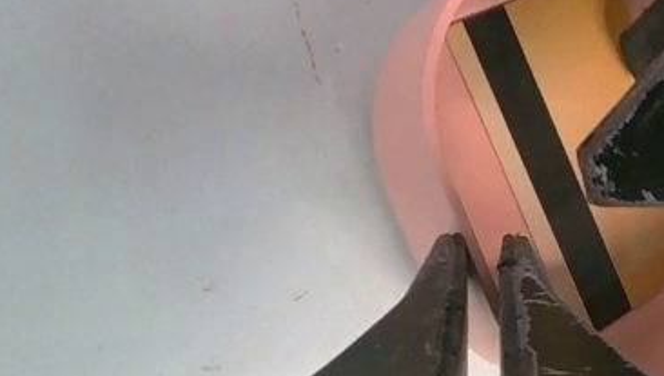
The camera is separated from the spot at (619, 349) by 0.182 metres.
The depth at the spot at (331, 39) is 0.184 metres.
As the crow flies, the spot at (58, 324) to the spot at (28, 247) is 0.016 metres.
The real-world distance between the spot at (331, 39) and the spot at (655, 175) is approximately 0.082 metres.
The distance between the lens and the spot at (245, 104) is 0.178 metres.
In terms of distance to the camera, between the spot at (655, 175) and the spot at (28, 247) the larger belongs to the spot at (28, 247).
